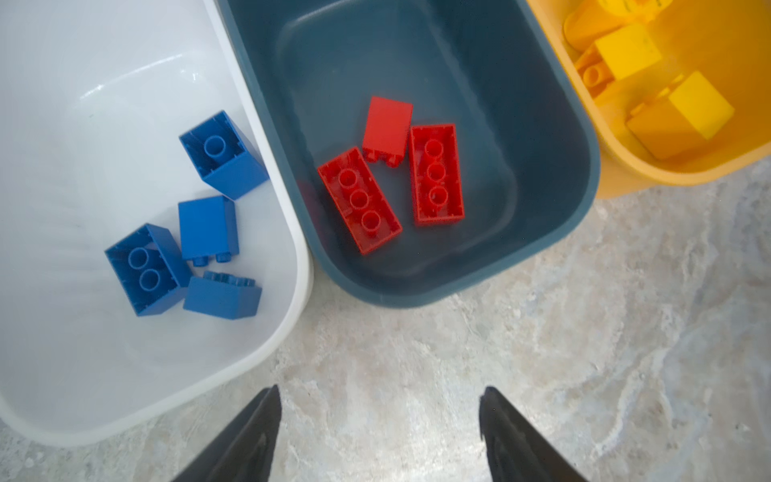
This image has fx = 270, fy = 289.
Prompt: How much more forward travel do the fingers need to be level with the dark teal tub at (461, 57)?
(A) 0.192 metres
(B) 0.092 metres
Response: (A)

Prompt: How much more forward travel do the fingers need to be level with the blue lego at (226, 159)?
(A) 0.068 metres
(B) 0.040 metres
(C) 0.200 metres
(D) 0.117 metres
Response: (D)

Prompt: How much more forward travel do the fingers need to be level with the yellow tub at (684, 29)?
(A) 0.099 metres
(B) 0.199 metres
Response: (B)

Prompt: Which way must you shift to be aligned with the dark teal tub at (461, 57): left or right?
(A) right
(B) left
Response: (A)

Prompt: Left or right of the gripper: the blue lego at (226, 159)?
(A) right
(B) left
Response: (B)

Prompt: Gripper vs the blue lego at (226, 159) in the camera picture: move up or move down to point straight at it?
(A) up
(B) down
Response: (A)

Prompt: Does the hand have to go higher or lower in its camera image to point at the yellow tub at (684, 29)?
(A) down
(B) up
Response: (B)

Prompt: Sideways, where's the yellow tub at (684, 29) compared to the fingertips?
(A) right 0.244 metres
(B) left 0.244 metres
Response: (A)

